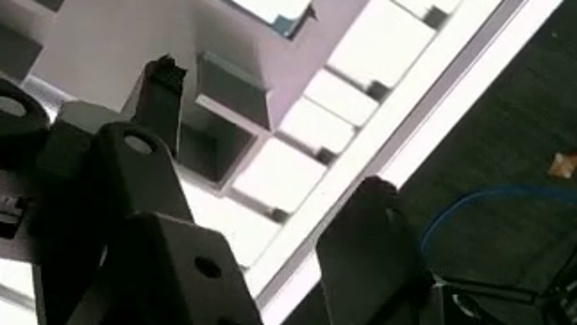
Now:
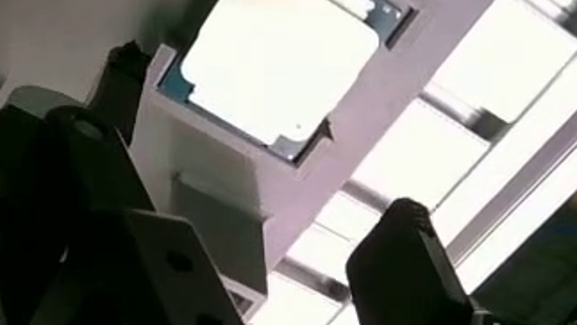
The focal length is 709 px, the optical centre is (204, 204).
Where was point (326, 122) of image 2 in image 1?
[310, 7]
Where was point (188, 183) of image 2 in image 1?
[211, 60]
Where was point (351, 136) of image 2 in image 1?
[329, 20]
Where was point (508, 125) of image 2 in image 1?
[448, 16]
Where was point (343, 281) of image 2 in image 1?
[327, 146]
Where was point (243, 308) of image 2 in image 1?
[251, 143]
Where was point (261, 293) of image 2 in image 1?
[264, 128]
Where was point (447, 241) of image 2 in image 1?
[406, 112]
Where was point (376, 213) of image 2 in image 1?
[351, 88]
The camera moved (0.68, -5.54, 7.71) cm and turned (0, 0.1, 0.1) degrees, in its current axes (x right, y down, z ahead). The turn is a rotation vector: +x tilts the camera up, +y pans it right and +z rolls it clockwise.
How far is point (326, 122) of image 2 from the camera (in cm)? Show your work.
In image 1: (310, 7)
Lens distortion: small
Corrected for the turn = (310, 7) rotated by (0, -0.1, -0.1) degrees = (308, 7)
Disparity in y = 7 - 122 = -115 px
Pixels from centre = 7 - 204 = -197 px
Depth = (focal length × move down - pixels from centre × move ahead) / disparity = (709 × (-5.54) - (-197) × 7.71) / (-115) = (-3927.86 - (-1518.87)) / (-115) = -2408.99 / (-115) = 20.9 cm
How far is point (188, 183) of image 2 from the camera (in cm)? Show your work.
In image 1: (211, 60)
Lens distortion: small
Corrected for the turn = (211, 60) rotated by (0, -0.1, -0.1) degrees = (210, 60)
Disparity in y = 60 - 183 = -123 px
Pixels from centre = 60 - 204 = -144 px
Depth = (focal length × move down - pixels from centre × move ahead) / disparity = (709 × (-5.54) - (-144) × 7.71) / (-123) = (-3927.86 - (-1110.24)) / (-123) = -2817.62 / (-123) = 22.9 cm
